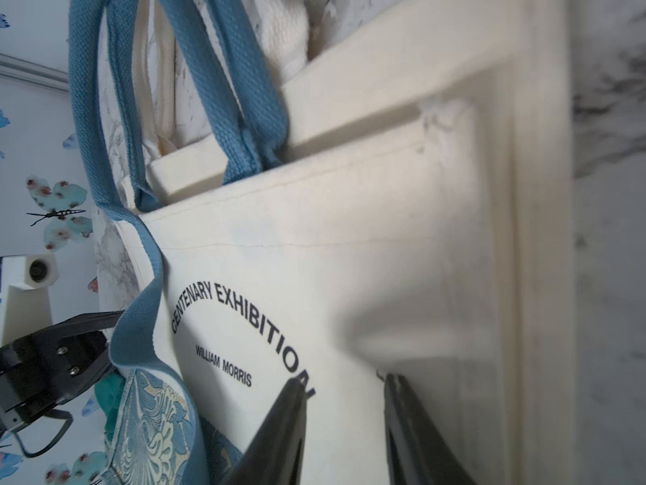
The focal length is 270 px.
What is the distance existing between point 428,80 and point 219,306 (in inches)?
5.93

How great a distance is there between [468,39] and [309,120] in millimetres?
53

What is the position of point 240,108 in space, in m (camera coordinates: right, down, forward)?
(-0.033, -0.050, 0.110)

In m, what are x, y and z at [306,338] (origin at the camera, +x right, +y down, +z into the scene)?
(-0.007, 0.037, 0.114)

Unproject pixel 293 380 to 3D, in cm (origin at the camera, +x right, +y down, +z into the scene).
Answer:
(-0.9, 4.2, 8.9)

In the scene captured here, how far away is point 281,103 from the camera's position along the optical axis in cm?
10.4

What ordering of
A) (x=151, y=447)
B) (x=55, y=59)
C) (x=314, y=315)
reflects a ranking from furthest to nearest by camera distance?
1. (x=55, y=59)
2. (x=151, y=447)
3. (x=314, y=315)

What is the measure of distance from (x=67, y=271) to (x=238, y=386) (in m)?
0.695

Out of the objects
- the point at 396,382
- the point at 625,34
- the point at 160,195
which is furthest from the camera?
the point at 160,195

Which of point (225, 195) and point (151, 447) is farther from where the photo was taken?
point (151, 447)

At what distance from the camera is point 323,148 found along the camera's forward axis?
9.7cm

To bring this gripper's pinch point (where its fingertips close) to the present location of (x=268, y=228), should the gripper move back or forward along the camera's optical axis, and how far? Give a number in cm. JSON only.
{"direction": "forward", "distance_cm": 2.0}

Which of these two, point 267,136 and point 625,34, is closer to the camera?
point 625,34

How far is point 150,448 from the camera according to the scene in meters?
0.243

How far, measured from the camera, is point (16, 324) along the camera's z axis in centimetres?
27.0

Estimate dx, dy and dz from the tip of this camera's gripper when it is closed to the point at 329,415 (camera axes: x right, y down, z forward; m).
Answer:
(-0.004, 0.016, 0.016)

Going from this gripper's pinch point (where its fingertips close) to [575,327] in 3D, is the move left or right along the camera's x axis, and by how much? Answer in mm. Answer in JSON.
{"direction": "right", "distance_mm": 58}

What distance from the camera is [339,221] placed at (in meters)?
0.091

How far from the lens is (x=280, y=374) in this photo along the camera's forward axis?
130 millimetres

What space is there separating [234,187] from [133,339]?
0.550 feet

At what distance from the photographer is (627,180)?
0.057 m

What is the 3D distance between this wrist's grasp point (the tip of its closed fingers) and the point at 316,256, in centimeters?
4.7

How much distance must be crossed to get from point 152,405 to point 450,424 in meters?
0.271

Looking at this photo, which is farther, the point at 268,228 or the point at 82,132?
the point at 82,132

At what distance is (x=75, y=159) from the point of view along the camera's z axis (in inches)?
25.82

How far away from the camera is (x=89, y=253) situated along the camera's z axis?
65.7cm

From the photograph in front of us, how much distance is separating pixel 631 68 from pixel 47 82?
0.911 metres
